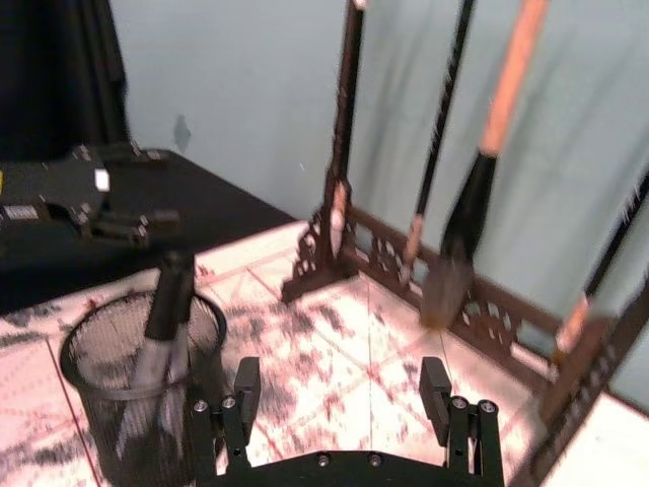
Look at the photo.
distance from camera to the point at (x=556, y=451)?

249 mm

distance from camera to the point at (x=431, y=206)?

434 mm

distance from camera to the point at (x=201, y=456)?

120 mm

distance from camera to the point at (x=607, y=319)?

230 mm

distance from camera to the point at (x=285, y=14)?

507 mm

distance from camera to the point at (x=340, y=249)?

396 mm

